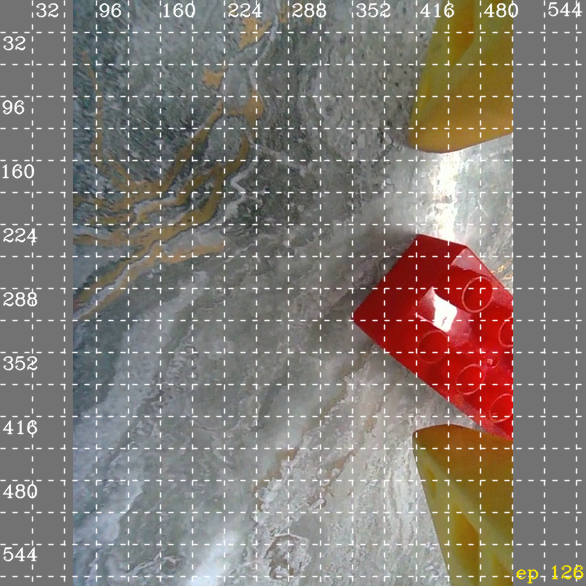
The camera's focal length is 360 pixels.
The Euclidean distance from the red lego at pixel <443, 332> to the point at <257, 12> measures 86 mm.
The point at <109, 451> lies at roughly 98 mm from the camera.
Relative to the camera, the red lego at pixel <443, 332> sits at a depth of 92 mm.
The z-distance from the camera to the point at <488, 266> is 110 mm.
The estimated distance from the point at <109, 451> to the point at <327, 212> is 88 mm.
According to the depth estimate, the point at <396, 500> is 131 mm from the camera.
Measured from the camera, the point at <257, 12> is 76 mm away.
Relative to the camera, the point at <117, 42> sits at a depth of 72 mm.
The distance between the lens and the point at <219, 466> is 108 mm.
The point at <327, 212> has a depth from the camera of 93 mm.
